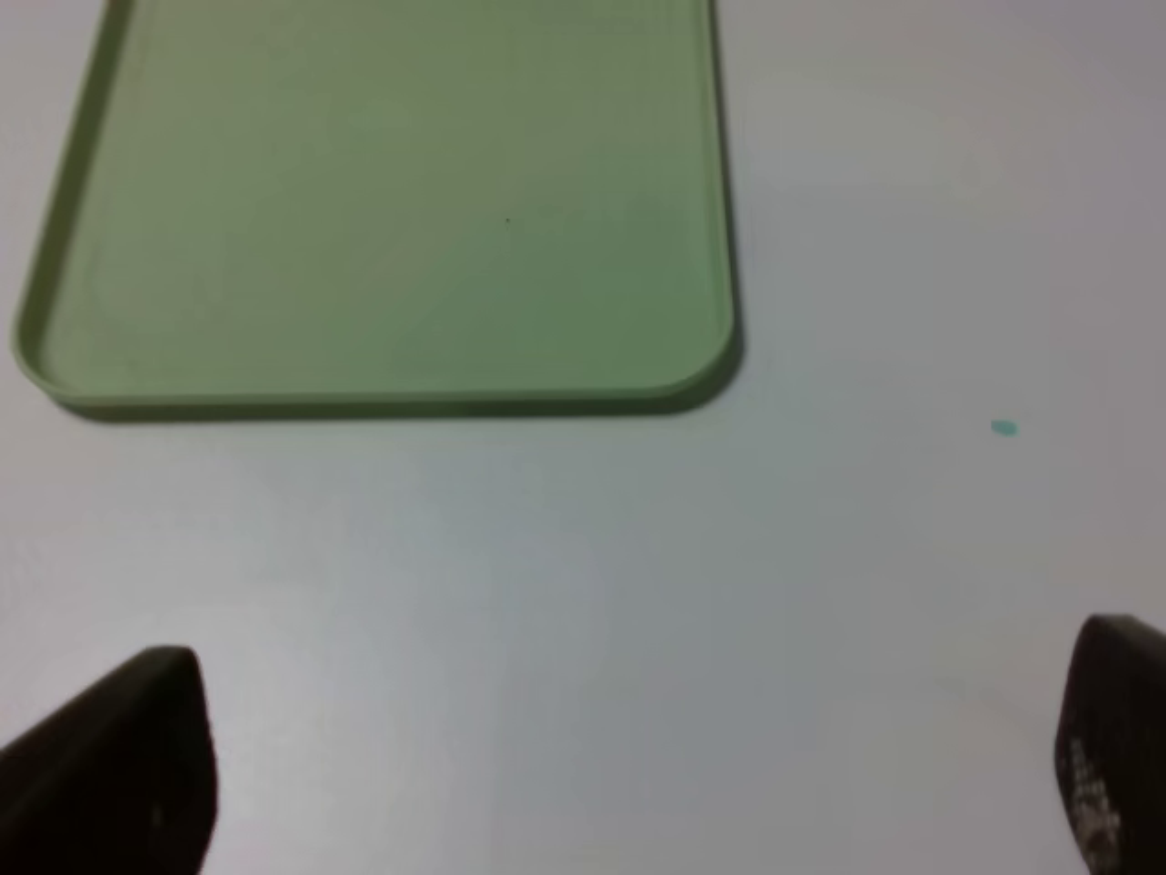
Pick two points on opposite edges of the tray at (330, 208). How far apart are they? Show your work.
Real span ≈ 26.6 cm
Edge pixels: (50, 208), (726, 208)
Span in the image = 726 - 50 = 676 px
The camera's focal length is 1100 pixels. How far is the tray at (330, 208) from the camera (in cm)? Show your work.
Depth = focal length * real span / span in the image = 1100 * 26.6 / 676 = 43.3 cm
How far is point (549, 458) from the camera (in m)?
0.394
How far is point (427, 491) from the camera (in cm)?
38.8
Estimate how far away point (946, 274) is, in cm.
42.9
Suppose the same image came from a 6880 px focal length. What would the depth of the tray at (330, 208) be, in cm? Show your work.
Depth = focal length * real span / span in the image = 6880 * 26.6 / 676 = 270.7 cm
